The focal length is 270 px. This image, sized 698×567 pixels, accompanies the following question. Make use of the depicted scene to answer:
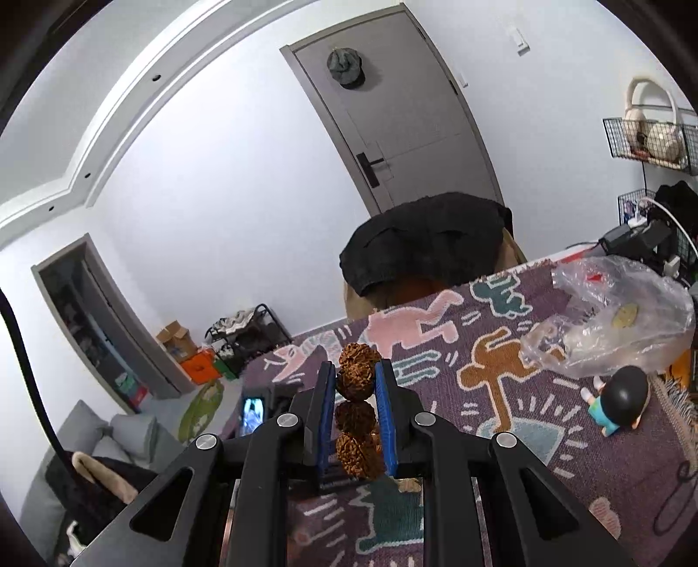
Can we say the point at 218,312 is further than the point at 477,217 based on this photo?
Yes

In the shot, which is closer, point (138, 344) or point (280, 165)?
point (280, 165)

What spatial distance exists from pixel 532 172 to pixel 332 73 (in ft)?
4.036

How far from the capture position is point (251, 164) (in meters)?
1.557

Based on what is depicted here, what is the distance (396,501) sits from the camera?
0.258m

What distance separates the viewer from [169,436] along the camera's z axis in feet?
4.072

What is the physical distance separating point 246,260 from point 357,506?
1.915m

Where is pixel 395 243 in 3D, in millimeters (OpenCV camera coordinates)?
(116, -155, 720)

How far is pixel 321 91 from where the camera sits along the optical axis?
4.223 ft

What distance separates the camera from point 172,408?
232.4 cm

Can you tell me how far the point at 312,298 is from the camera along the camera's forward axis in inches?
80.44

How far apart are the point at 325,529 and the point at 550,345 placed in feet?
1.297

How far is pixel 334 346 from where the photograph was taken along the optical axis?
0.601 m

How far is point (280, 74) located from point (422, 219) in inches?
58.70

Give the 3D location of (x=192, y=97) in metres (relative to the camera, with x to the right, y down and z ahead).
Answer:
(-1.172, -1.477, 1.266)

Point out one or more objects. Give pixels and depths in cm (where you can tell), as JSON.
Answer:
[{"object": "dark garment", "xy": [428, 240], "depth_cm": 69.4}, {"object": "crumpled plastic bag", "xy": [620, 323]}, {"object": "dark-haired figurine", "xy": [620, 399]}, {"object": "chair", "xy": [515, 251], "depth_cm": 61.0}, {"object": "grey door", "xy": [406, 127], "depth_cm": 138.5}, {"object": "purple patterned cloth", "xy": [545, 436], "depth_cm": 22.9}]

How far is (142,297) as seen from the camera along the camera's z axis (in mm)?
2172

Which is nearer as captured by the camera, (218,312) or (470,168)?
(470,168)
